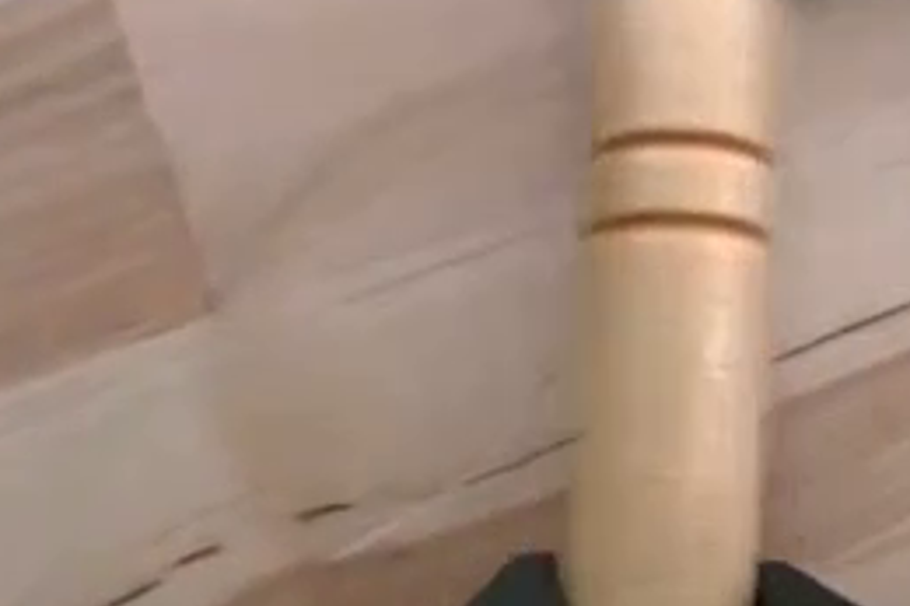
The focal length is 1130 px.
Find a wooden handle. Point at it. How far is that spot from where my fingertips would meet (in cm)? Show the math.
Where the fingertips would meet: pixel (666, 602), depth ≈ 10.9 cm
Wooden handle: pixel (663, 492), depth ≈ 9.1 cm
Ahead = object depth - fingertip depth = 9.1 - 10.9 = -1.8 cm
Right of the fingertips ≈ -0.2 cm
Down from the fingertips ≈ -1.2 cm
Straight-line distance = √(ahead² + right² + down²) = √((-1.8)² + (-0.2)² + (-1.2)²) = 2.2 cm
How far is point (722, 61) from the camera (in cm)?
9.2
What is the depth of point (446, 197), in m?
0.10
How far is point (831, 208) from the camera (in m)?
0.10
